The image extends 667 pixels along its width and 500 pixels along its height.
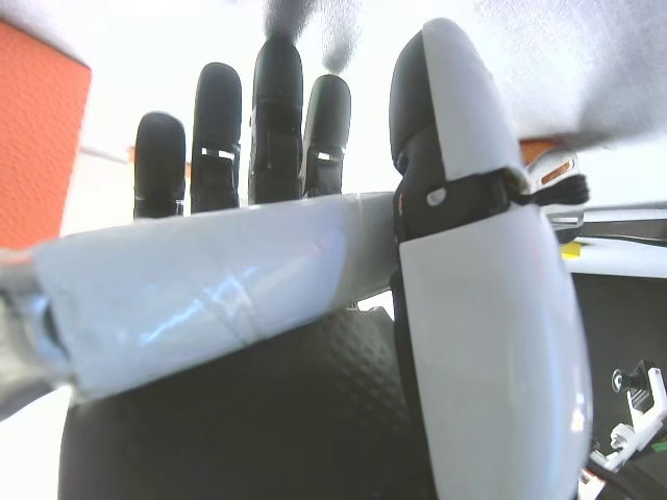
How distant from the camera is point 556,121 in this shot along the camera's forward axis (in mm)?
143

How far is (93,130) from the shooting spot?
245 millimetres

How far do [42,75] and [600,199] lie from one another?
325 mm

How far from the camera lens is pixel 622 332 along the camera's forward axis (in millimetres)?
516

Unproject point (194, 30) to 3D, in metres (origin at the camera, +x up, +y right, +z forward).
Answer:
(0.093, -0.055, 0.125)

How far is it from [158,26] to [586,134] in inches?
7.52

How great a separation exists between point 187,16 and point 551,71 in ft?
0.444

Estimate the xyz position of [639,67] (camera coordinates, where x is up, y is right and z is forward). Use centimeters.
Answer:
(6.8, 10.3, 10.5)

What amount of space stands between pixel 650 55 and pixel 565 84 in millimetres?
26

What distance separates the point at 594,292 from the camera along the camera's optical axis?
559 mm

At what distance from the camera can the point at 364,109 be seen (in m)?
0.164

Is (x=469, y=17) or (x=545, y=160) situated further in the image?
(x=545, y=160)

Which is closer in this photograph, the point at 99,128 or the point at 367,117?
the point at 367,117

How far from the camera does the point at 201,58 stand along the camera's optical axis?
143 mm

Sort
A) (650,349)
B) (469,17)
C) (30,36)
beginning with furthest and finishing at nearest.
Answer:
(650,349) → (30,36) → (469,17)

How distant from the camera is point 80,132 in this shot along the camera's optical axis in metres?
0.160

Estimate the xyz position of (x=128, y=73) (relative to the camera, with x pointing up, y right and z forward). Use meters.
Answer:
(0.099, -0.105, 0.162)

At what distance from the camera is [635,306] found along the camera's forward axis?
1.668ft

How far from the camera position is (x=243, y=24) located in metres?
0.119

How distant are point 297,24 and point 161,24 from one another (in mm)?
56

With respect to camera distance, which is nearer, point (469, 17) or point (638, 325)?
point (469, 17)

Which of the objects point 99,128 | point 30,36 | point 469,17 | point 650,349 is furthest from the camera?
point 650,349

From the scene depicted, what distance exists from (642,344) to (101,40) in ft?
2.355
